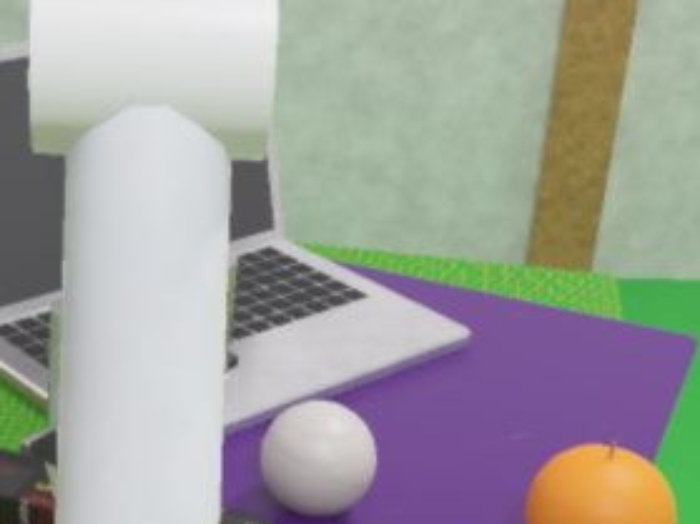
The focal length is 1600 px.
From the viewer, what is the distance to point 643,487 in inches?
34.38

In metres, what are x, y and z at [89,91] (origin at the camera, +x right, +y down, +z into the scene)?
(-0.061, -0.040, 0.375)

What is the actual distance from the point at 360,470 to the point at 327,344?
0.717 feet

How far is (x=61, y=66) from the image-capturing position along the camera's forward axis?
37.2 centimetres

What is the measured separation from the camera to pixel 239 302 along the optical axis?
1168mm

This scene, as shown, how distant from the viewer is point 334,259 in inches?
50.75

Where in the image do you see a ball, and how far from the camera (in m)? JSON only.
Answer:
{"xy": [317, 457], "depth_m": 0.900}

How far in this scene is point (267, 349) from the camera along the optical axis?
1104 mm

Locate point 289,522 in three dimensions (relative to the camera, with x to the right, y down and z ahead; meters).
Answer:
(-0.034, 0.152, 0.928)

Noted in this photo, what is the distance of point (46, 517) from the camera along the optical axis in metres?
0.85

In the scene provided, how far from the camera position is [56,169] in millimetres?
1129

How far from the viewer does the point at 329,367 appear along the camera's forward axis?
1.09 metres
